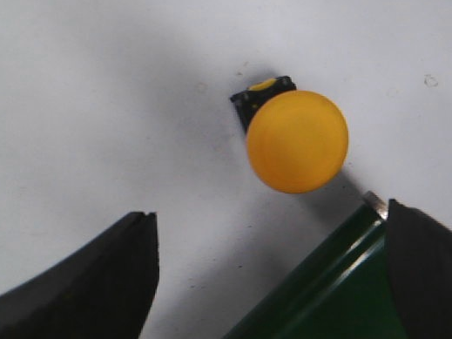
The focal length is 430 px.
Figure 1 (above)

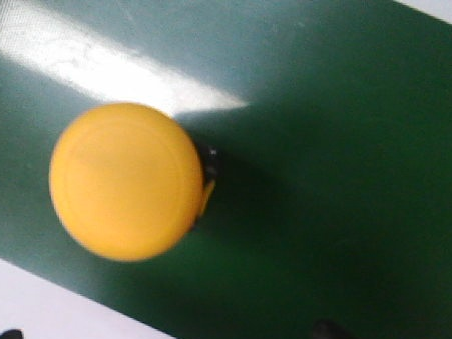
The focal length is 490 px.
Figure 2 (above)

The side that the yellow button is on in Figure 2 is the left.
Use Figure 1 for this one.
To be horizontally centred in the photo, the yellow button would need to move left.
